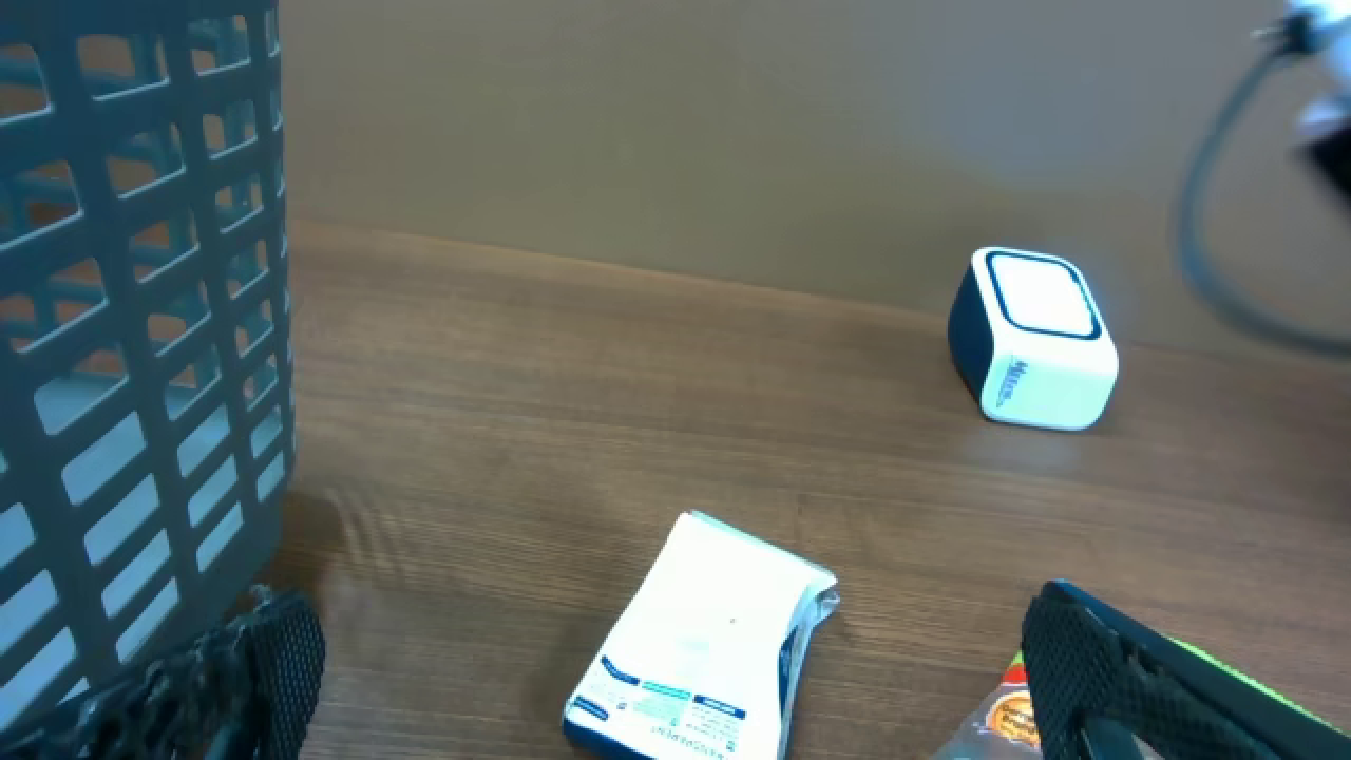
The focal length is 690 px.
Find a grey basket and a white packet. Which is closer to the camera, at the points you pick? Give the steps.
Grey basket: at (148, 400), depth ~ 18.8 cm
White packet: at (682, 697), depth ~ 24.8 cm
Compare the depths: 18.8 < 24.8
Answer: grey basket
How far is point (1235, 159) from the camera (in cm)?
53.6
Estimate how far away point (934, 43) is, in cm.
51.1
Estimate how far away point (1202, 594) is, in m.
0.362
